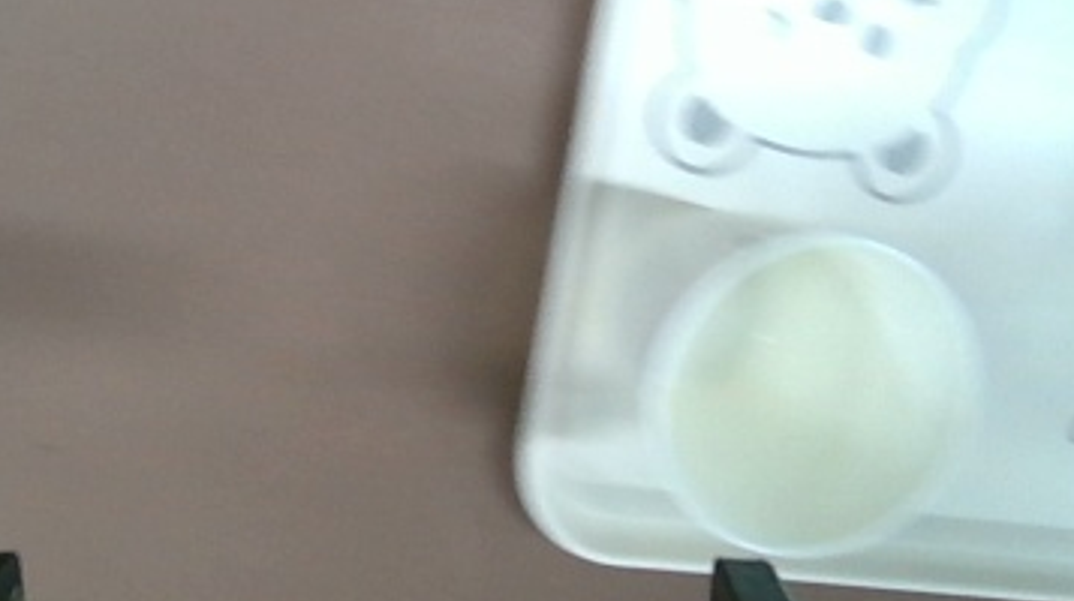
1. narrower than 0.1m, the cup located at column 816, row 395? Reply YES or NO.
YES.
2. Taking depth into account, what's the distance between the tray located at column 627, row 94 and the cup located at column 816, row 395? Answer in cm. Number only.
10.3
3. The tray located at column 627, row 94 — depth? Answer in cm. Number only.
32.3
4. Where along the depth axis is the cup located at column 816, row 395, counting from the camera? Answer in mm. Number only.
334
